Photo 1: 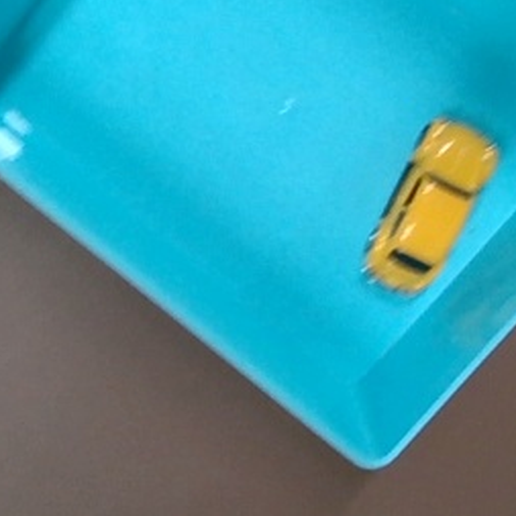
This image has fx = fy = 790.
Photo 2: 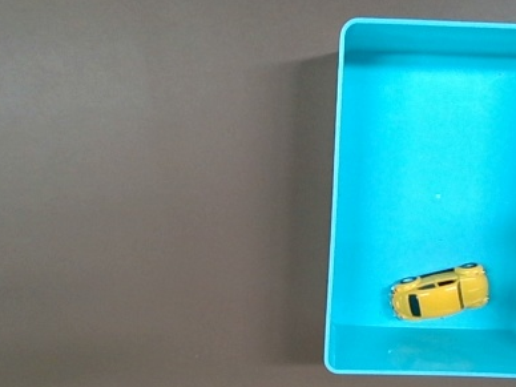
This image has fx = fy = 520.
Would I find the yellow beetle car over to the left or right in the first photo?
Right.

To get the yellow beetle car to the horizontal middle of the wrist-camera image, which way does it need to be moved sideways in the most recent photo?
Left.

